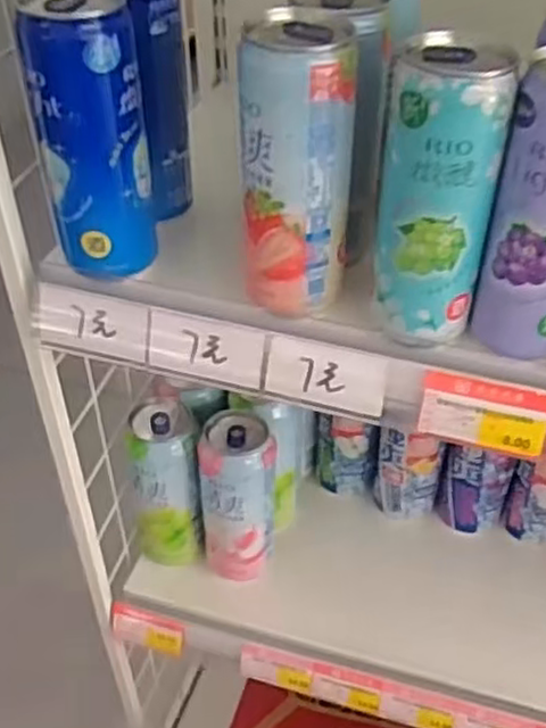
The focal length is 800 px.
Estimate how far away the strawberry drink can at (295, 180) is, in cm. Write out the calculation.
Endpoints: (295, 6), (295, 317)
Physical size ≈ 16.1 cm
Size in the image = 317 − 6 = 311 px
Depth = focal length × physical size ÷ size in the image = 800 × 16.1 ÷ 311 = 41.4 cm
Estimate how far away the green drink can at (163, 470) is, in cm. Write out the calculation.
Endpoints: (159, 396), (167, 564)
Physical size ≈ 15.1 cm
Size in the image = √((167 − 159)² + (564 − 396)²) = 168 px
Depth = focal length × physical size ÷ size in the image = 800 × 15.1 ÷ 168 = 71.9 cm
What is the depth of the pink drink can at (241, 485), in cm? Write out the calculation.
Endpoints: (236, 410), (236, 581)
Physical size ≈ 15.1 cm
Size in the image = 581 − 410 = 171 px
Depth = focal length × physical size ÷ size in the image = 800 × 15.1 ÷ 171 = 70.6 cm
